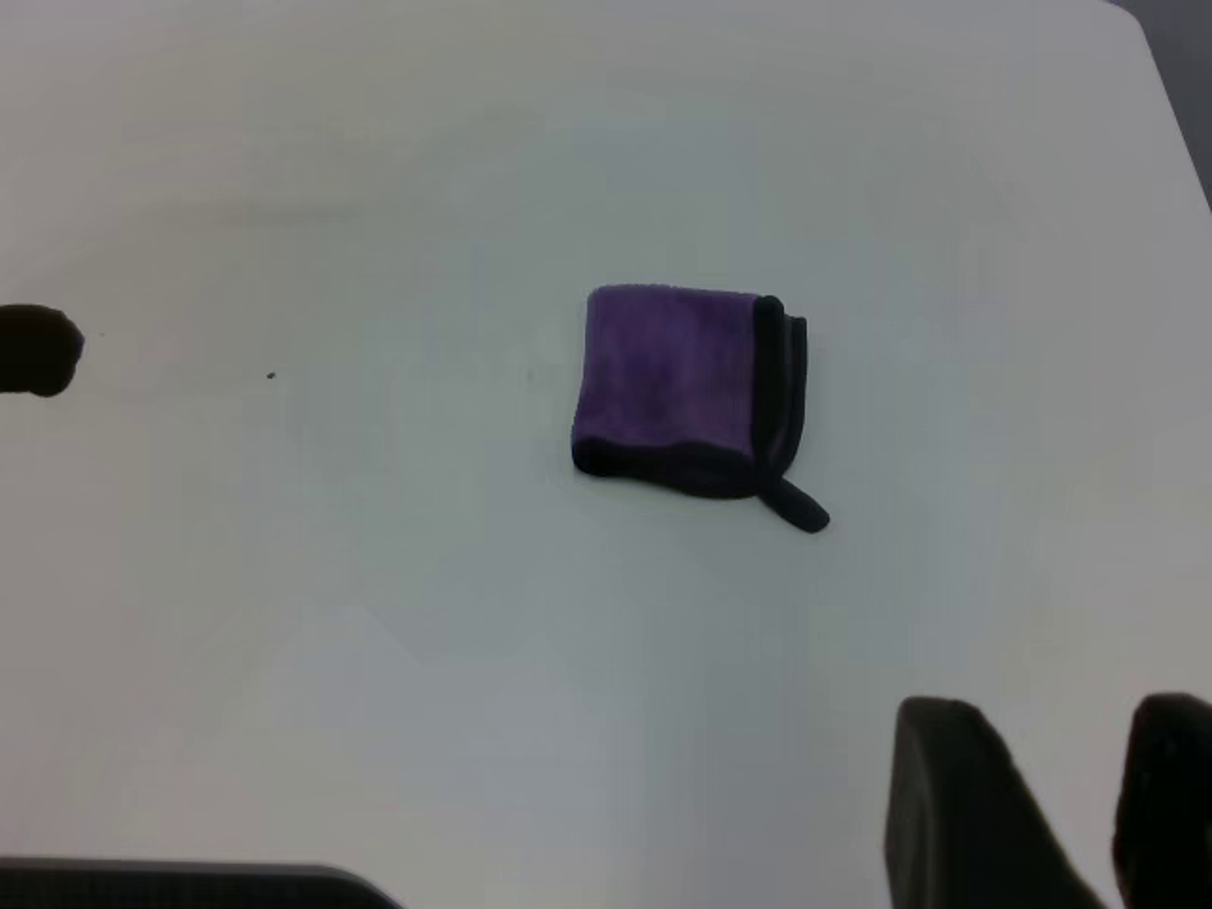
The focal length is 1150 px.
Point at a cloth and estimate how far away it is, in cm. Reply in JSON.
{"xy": [684, 391], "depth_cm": 56.6}
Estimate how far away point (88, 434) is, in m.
0.57
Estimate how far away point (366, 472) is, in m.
0.56
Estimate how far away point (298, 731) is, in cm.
49.0
